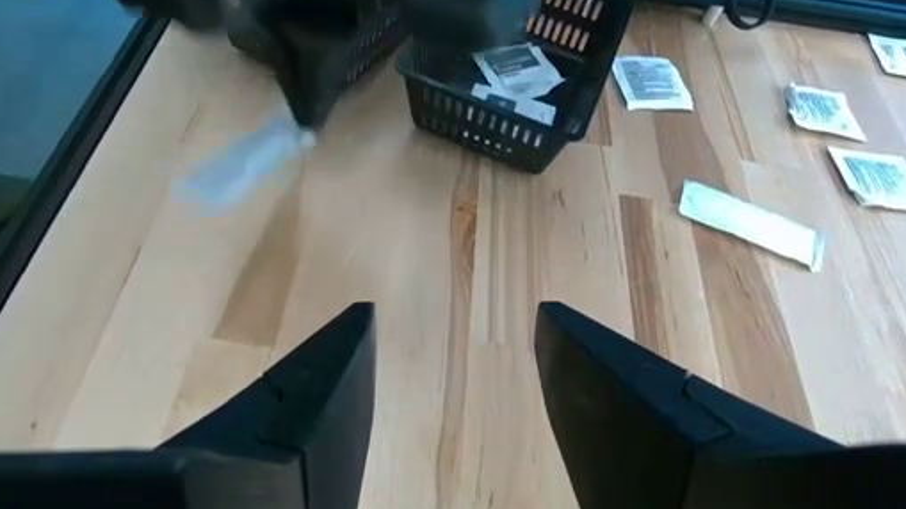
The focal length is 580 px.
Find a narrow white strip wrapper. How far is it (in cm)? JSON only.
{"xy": [716, 209], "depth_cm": 36.0}
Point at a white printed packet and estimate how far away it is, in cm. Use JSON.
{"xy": [883, 182], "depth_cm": 38.8}
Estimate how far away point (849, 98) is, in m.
0.437
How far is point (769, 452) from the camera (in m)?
0.055
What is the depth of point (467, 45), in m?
0.193
